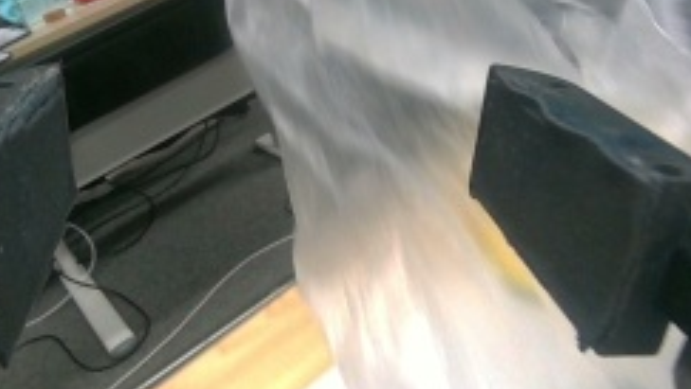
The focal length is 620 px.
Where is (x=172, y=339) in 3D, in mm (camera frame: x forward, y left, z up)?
(1391, 398, -331)

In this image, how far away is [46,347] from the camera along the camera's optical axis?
1.430 meters

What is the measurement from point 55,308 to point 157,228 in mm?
359

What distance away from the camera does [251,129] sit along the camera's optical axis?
2.100 meters

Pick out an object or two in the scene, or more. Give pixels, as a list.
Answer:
- film [379, 92]

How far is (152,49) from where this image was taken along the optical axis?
1606mm

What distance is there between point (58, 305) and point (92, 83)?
0.591m

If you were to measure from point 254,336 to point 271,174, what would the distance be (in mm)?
1422

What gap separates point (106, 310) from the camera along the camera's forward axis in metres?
1.468

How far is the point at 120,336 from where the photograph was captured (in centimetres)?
140.3

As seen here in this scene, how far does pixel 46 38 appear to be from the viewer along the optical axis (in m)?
0.975

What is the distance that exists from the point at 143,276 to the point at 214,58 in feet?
2.128

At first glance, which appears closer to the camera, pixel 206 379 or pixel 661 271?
pixel 661 271

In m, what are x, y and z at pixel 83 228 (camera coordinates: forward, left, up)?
(1.810, 0.805, -0.108)

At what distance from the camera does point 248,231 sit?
65.41 inches

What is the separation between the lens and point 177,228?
5.680 ft

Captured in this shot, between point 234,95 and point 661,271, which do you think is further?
point 234,95
